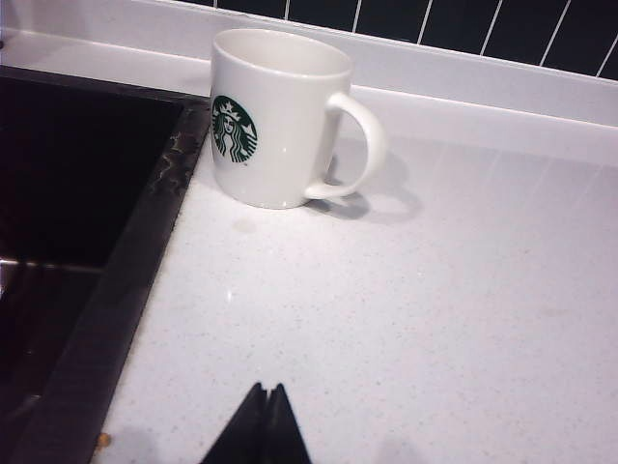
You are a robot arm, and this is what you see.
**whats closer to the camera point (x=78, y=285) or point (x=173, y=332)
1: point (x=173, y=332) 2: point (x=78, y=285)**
1

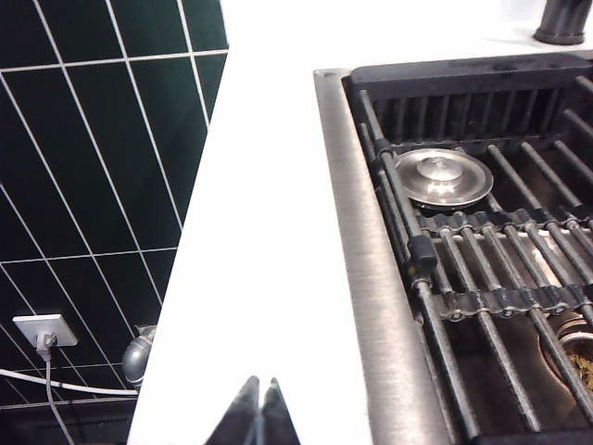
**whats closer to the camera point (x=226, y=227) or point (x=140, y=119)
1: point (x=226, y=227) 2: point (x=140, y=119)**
1

